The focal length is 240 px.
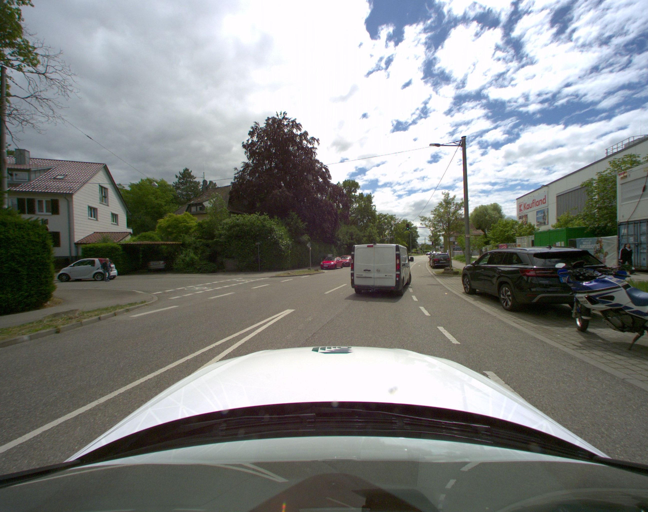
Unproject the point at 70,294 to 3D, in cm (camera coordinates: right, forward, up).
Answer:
(-1159, 1089, -175)

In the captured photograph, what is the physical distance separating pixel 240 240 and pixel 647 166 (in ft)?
89.5

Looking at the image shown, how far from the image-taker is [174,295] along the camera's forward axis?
1113 cm

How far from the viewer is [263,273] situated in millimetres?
22246

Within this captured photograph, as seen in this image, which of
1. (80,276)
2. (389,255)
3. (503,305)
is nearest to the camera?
(503,305)

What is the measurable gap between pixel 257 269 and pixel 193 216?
14.1 meters

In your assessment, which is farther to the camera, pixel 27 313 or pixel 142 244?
pixel 142 244

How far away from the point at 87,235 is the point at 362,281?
96.1 feet

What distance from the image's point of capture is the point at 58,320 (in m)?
6.28

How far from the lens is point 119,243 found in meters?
22.8

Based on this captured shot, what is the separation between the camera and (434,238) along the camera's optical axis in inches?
1550

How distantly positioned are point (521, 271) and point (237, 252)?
21.7m

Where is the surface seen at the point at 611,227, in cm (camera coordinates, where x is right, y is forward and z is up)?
(2005, 1715, 189)

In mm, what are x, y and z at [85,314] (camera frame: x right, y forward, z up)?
(-6719, 6711, -1631)

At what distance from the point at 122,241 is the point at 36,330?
2403 cm

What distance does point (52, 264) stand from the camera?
851 cm

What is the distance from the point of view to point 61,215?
21849 mm

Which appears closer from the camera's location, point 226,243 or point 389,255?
point 389,255

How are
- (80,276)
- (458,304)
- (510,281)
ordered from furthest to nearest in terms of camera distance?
(80,276)
(458,304)
(510,281)

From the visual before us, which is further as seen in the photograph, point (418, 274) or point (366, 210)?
point (366, 210)

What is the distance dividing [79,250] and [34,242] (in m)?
19.7

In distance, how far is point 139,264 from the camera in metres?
23.9

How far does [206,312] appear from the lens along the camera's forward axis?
22.9ft
